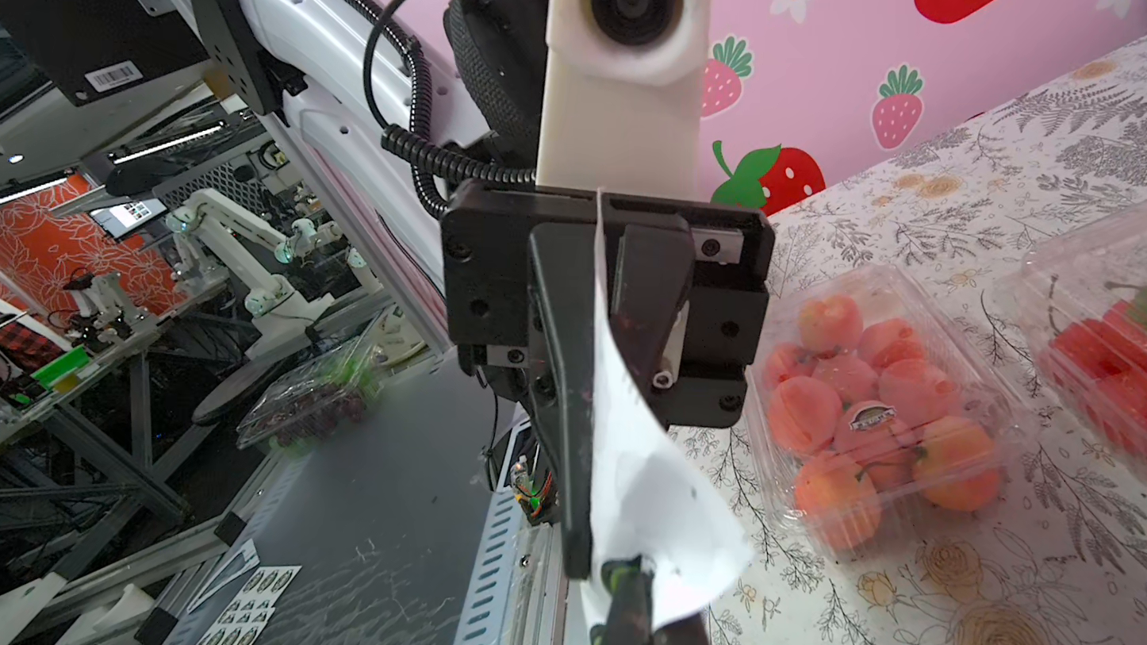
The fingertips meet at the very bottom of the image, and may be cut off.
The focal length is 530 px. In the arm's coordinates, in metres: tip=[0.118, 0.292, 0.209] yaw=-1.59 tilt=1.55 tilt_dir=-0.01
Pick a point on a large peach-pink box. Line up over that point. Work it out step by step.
Large peach-pink box: pixel (878, 405)
Going straight down, the gripper lands at: (653, 607)
Error right in the image ≈ 0.079 m
Error up in the image ≈ 0.187 m
Image right, in the arm's axes = (cos(yaw), sin(yaw)) = (cos(-1.59), sin(-1.59)) = (-0.019, -1.000)
Image up, in the arm's axes = (-sin(yaw), cos(yaw)) = (1.000, -0.019)
Move = error right × image right + error up × image up = 0.079 × (-0.019, -1.000) + 0.187 × (1.000, -0.019) = (0.185, -0.083) m
Goal = tip + move = (0.118, 0.292) + (0.185, -0.083) = (0.303, 0.209) m
Distance to move = √(0.185² + (-0.083)²) = 0.203 m
Lined up before the move (within 0.02 m)? 0.203 ≥ 0.02, so no
